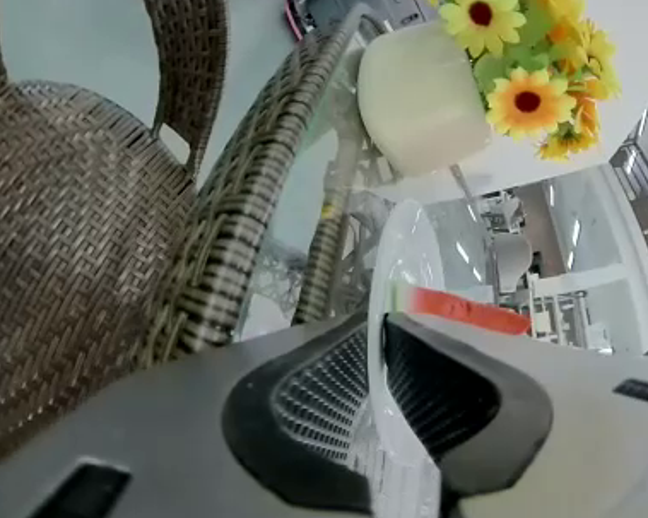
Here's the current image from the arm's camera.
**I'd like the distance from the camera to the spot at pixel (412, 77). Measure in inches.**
4.6 inches

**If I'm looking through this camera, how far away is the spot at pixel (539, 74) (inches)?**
2.1 inches

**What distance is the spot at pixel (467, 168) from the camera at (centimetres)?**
245.1 centimetres

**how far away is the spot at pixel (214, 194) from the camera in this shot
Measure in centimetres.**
10.3 centimetres

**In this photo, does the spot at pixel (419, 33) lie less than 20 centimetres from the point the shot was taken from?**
yes

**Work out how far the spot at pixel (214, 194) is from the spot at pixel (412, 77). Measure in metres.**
0.124 metres

